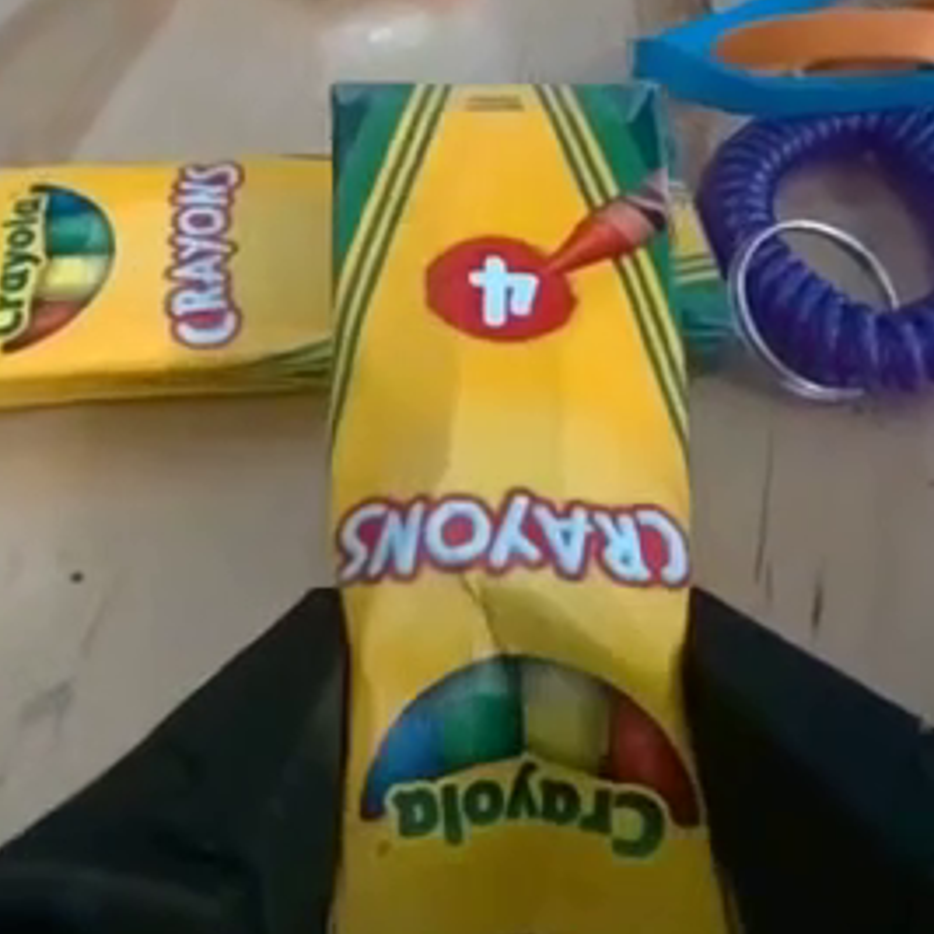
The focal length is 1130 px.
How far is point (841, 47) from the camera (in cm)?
16.6
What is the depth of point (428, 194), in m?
0.121
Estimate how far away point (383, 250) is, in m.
0.117
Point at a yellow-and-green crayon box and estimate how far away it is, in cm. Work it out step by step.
Location: (533, 883)
Opposite edges: (338, 546), (688, 544)
Size in pixels = √((688 − 338)² + (546 − 544)²) = 350 px
Physical size ≈ 3.0 cm
Depth = focal length × physical size ÷ size in pixels = 1130 × 3.0 ÷ 350 = 9.7 cm
